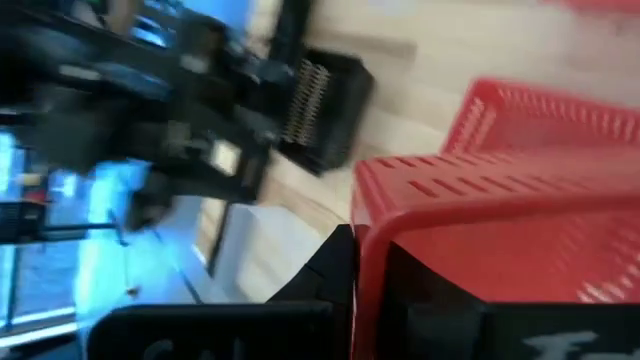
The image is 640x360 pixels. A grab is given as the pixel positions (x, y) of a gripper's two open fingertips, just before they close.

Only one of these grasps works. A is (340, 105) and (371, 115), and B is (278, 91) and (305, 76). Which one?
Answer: A

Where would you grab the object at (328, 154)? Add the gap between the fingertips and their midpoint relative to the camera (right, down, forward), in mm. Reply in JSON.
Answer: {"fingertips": [[299, 172], [309, 142]], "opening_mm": 47, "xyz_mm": [-28, -38, 478]}

